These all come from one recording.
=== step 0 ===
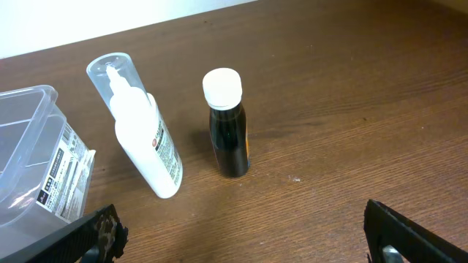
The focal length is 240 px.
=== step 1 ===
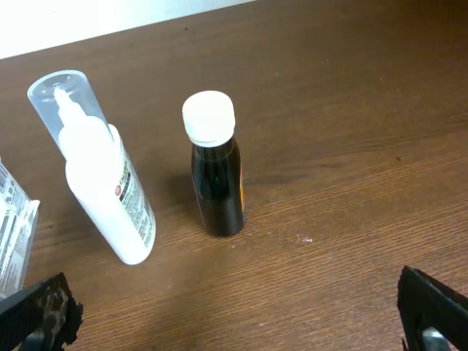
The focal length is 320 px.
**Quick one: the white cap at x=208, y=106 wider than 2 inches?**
No.

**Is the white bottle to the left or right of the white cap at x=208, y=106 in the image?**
Left.

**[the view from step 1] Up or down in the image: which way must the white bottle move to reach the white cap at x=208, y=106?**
Up.

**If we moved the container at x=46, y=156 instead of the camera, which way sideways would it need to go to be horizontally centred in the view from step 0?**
Right.

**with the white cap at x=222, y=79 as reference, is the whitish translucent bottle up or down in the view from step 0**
Down.

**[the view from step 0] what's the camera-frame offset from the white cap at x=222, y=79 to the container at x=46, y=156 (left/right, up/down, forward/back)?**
Left: 6.3 inches, down: 2.5 inches and forward: 1.1 inches.

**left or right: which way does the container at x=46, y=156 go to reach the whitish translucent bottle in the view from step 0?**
Right.

